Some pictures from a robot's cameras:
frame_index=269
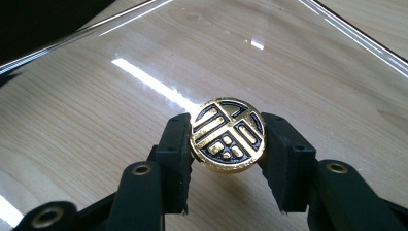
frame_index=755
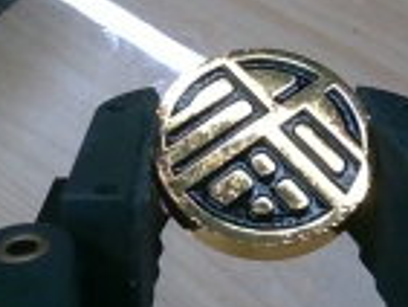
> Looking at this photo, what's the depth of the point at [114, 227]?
It's about 7.2cm away.
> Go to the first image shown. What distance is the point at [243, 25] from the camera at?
It's 18.8cm away.
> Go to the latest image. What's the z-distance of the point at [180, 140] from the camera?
It's roughly 9.2cm from the lens.
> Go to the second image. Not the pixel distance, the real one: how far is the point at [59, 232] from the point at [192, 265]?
Roughly 15.2cm.
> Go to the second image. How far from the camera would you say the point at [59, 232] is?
The depth is 7.1cm.
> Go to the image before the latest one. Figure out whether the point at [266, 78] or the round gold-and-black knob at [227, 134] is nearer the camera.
The round gold-and-black knob at [227, 134] is nearer.
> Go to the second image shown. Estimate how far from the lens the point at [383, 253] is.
The camera is 8.8cm from the point at [383, 253].
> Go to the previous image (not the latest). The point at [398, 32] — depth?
Approximately 18.2cm.
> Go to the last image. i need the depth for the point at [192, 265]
It's roughly 22.0cm from the lens.
